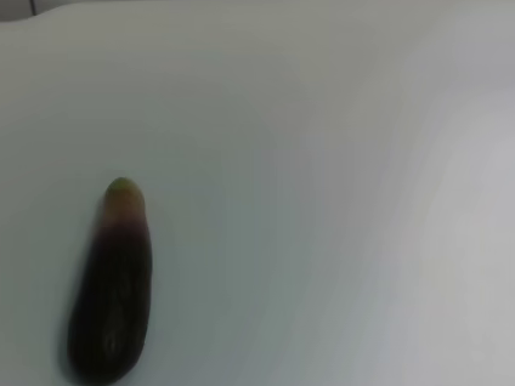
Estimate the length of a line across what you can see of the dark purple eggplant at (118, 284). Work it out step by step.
True size ≈ 3.9 cm
Opposite edges: (83, 277), (149, 291)
Size in pixels = √((149 − 83)² + (291 − 277)²) = 67 px
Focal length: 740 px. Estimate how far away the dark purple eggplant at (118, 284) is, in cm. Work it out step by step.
Distance = focal length × true size / size in pixels = 740 × 3.9 / 67 = 43.1 cm
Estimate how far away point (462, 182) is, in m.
0.50
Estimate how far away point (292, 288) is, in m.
0.45
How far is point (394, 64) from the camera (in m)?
0.57
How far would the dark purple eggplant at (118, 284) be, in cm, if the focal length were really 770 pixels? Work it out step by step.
Distance = focal length × true size / size in pixels = 770 × 3.9 / 67 = 44.8 cm
